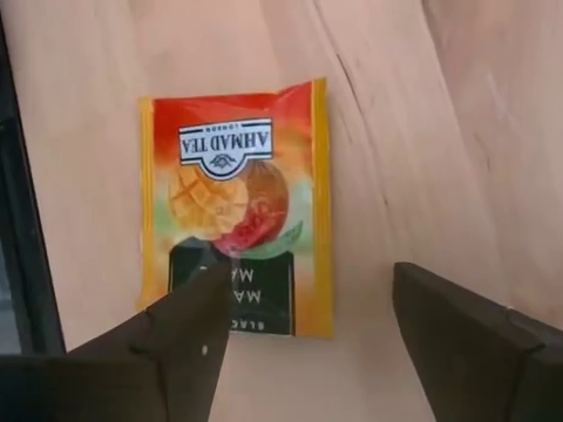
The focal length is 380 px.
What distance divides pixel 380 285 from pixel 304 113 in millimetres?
52

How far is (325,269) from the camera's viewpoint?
104 mm

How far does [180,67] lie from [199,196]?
43 millimetres

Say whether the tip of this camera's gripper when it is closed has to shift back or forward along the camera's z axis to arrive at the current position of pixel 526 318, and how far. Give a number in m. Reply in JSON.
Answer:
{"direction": "back", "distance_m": 0.037}

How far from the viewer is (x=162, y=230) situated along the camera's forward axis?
117 millimetres

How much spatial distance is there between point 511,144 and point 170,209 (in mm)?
96

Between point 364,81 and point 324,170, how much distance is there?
0.028 metres

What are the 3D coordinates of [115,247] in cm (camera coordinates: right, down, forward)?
(-5.5, 1.2, 12.5)

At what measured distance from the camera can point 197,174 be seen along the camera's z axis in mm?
113

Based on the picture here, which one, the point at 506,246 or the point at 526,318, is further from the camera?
the point at 506,246

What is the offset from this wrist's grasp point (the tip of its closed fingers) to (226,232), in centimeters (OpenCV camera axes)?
(-2.6, -1.3, 0.2)

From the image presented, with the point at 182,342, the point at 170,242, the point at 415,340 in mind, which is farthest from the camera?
the point at 170,242

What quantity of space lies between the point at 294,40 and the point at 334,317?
3.18 inches

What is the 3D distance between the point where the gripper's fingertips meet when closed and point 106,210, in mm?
74

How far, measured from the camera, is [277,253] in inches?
4.19

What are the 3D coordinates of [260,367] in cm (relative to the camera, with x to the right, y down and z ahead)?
(-0.6, 4.6, 11.1)

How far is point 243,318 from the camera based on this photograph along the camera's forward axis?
4.25 inches

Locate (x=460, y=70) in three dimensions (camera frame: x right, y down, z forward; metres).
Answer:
(0.047, -0.037, 0.100)

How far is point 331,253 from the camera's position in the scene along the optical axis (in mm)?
104

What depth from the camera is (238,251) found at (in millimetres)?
109

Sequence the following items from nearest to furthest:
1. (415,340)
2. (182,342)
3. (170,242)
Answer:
1. (182,342)
2. (415,340)
3. (170,242)

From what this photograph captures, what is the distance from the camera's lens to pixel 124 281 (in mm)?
123

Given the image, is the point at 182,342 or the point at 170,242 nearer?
the point at 182,342

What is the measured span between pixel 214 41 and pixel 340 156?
0.177 ft

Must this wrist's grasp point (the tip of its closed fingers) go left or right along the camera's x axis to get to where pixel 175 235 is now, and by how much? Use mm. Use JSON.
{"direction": "left", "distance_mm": 43}

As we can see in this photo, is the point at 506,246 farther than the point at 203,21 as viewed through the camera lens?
No

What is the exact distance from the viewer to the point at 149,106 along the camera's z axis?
0.394 ft
